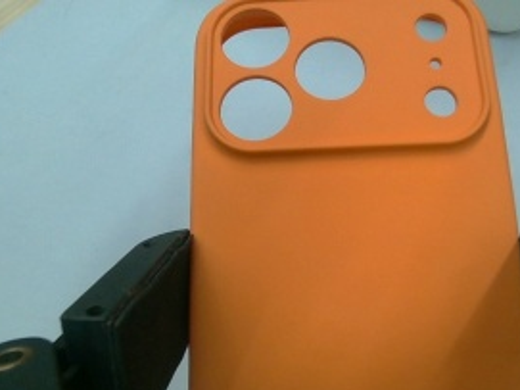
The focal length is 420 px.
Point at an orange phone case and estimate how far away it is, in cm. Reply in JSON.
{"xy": [363, 358], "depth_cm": 7.8}
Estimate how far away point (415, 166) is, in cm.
8.5
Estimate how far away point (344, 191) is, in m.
0.084
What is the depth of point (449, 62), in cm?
9.0
